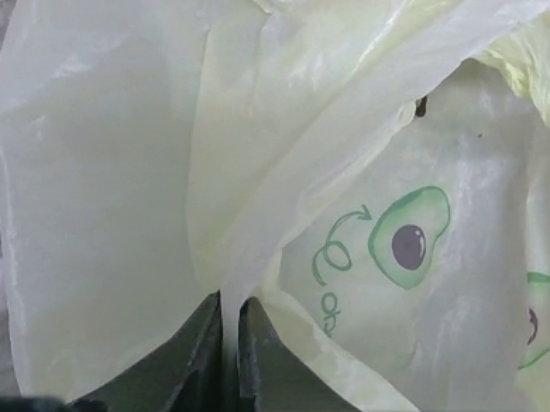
Query: Report the depth value at point column 216, row 378.
(A) 458 millimetres
(B) 264 millimetres
(C) 87 millimetres
(D) 152 millimetres
Result: (C)
Query: Is point column 154, row 137 at a shallower depth than point column 405, row 336?
(A) No
(B) Yes
Result: (B)
Query: If I'm looking through this camera, how far away is point column 157, row 194?
(A) 98 millimetres
(B) 431 millimetres
(C) 46 millimetres
(D) 205 millimetres
Result: (D)
Query: what is distance of point column 436, row 329 to the camera
(A) 275 millimetres
(B) 168 millimetres
Result: (A)
Query: Give me the range from the camera to point column 100, row 318.
(A) 197 millimetres
(B) 113 millimetres
Result: (A)
